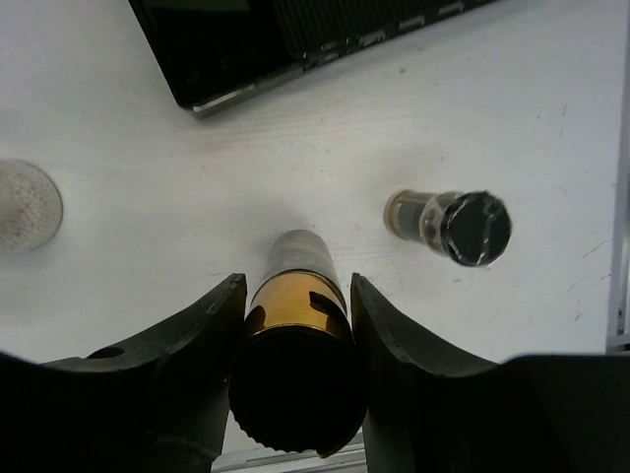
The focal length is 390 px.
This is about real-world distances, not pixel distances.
distance from pixel (206, 195) to pixel (527, 31)?
=> ~0.279 metres
What's the range from the camera to pixel (558, 82)?
=> ~0.309 metres
Pixel (434, 160) closer than pixel (503, 210)? Reply YES or NO.
=> NO
Distance of pixel (527, 31) from camera < 0.5 metres? Reply YES or NO.
=> YES
Check whether the distance from the camera to pixel (206, 195) exceeds 0.15 metres. Reply YES or NO.
=> YES
From this vantage point, how far off is pixel (68, 191)?
=> ~0.272 metres
